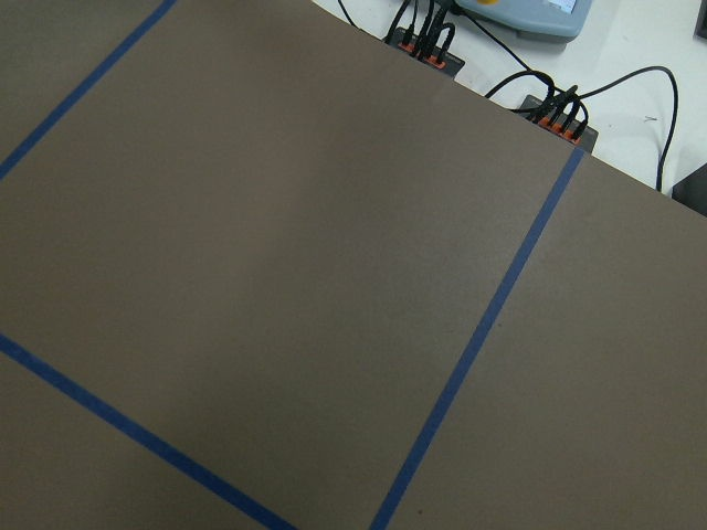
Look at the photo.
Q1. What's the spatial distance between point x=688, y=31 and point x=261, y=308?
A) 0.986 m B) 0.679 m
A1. B

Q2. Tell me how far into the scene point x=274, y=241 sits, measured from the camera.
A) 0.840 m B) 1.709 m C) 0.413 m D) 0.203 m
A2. C

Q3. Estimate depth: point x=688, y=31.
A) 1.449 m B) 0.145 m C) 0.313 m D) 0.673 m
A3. D

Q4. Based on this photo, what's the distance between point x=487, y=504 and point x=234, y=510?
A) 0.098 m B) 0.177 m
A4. B

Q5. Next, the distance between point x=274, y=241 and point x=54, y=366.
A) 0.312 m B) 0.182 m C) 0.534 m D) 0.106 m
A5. B

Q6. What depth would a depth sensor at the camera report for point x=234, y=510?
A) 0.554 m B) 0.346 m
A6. B

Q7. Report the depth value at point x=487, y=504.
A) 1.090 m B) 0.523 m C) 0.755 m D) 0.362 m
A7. D

